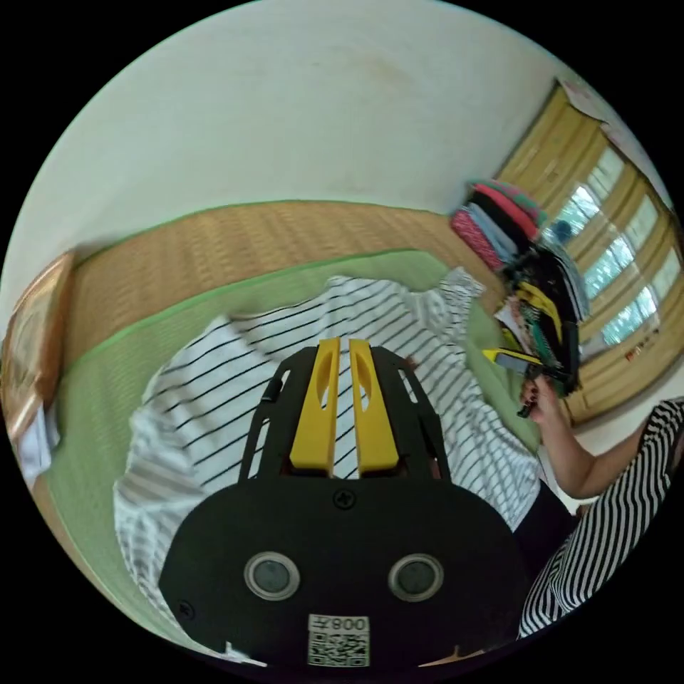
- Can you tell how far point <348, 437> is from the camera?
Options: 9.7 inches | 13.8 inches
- 13.8 inches
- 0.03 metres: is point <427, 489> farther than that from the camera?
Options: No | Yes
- Yes
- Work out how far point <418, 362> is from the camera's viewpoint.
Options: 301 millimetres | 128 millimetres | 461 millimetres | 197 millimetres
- 461 millimetres
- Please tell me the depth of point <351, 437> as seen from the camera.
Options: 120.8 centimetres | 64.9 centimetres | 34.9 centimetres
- 34.9 centimetres
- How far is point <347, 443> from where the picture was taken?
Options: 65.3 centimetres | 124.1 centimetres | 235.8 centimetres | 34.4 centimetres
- 34.4 centimetres
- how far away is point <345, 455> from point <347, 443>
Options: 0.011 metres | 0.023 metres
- 0.023 metres
